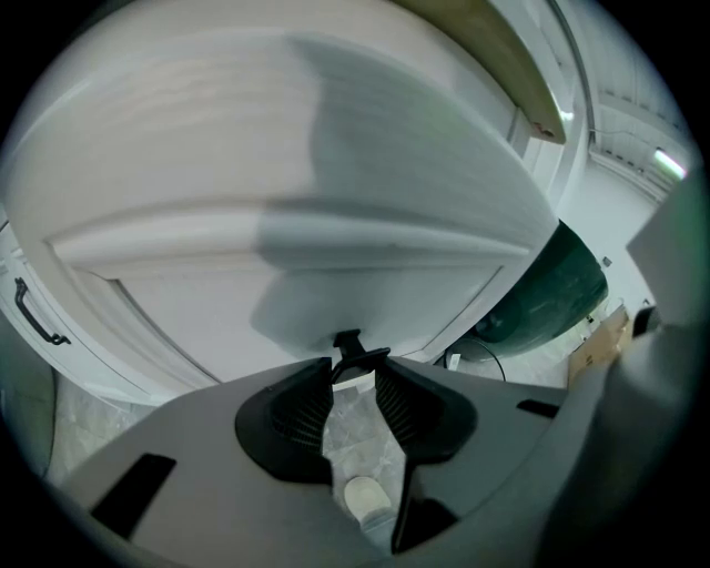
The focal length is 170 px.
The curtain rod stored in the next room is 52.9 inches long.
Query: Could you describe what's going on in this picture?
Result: A wide, fisheye view looks past a gripper with dark ribbed fingers toward a large white panelled surface, which has a shadow falling across it. Other white furniture with a dark handle is on the left, and a dark green rounded object is on the right. Further back there are pale walls and a bright ceiling light.
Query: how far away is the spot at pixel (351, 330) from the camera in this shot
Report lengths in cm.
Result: Approx. 10.5 centimeters.
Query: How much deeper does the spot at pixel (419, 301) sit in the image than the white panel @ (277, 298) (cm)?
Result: Approx. 3.4 centimeters.
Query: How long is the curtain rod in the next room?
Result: 52.9 inches
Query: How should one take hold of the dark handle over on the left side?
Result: Grip its middle and pull gently.
